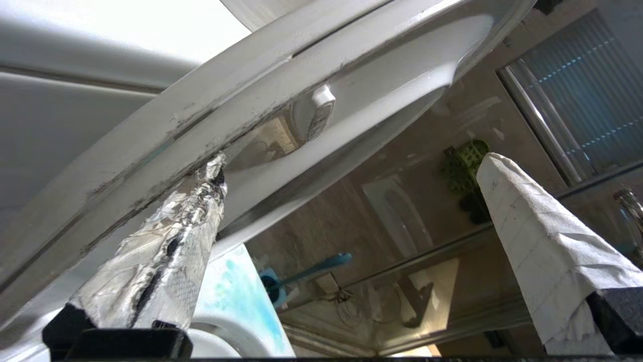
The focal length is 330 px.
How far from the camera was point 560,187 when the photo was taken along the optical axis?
1211mm

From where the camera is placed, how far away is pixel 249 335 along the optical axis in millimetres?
456

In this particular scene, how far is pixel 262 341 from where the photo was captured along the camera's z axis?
0.468m

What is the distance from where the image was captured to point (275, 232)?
945 mm
